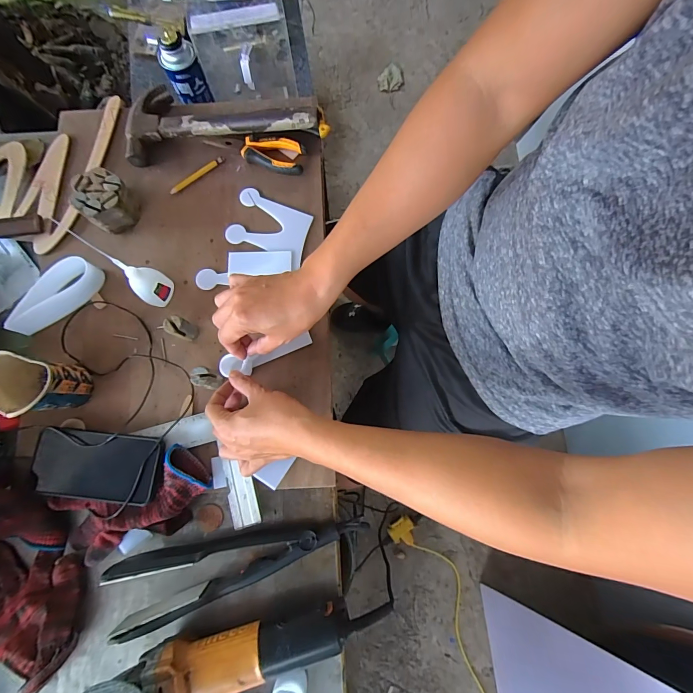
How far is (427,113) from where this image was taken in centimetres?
31.6

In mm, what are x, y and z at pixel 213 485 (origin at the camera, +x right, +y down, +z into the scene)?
(-171, 178, 459)

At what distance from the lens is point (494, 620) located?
104.5cm

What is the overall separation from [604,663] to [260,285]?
3.396 ft

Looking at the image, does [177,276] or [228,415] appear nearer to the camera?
[228,415]

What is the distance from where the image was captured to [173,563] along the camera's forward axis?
41.4 centimetres

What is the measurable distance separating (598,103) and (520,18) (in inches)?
3.33

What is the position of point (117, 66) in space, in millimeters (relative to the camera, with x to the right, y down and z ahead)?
(-861, -1054, 1347)

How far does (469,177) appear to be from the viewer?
35.7cm

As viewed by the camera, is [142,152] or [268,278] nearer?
[268,278]

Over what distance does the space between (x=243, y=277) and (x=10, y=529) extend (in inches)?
16.34

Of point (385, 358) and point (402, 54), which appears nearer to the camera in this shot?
point (385, 358)

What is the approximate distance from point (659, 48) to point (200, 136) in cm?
55.5

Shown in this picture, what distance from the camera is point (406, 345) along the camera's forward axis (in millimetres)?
533

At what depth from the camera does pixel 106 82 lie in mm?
1339

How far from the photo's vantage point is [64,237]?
1.742ft

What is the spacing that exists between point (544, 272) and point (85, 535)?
0.61 meters

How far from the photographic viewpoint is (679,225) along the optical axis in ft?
0.71

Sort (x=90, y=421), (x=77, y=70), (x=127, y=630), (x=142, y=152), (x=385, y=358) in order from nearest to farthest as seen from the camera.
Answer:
(x=127, y=630)
(x=90, y=421)
(x=142, y=152)
(x=385, y=358)
(x=77, y=70)

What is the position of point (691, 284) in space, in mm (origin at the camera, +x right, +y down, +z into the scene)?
(188, -34, 195)

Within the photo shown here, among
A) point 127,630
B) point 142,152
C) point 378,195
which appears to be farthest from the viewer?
point 142,152

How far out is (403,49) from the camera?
151.2 centimetres

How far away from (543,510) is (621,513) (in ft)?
0.16
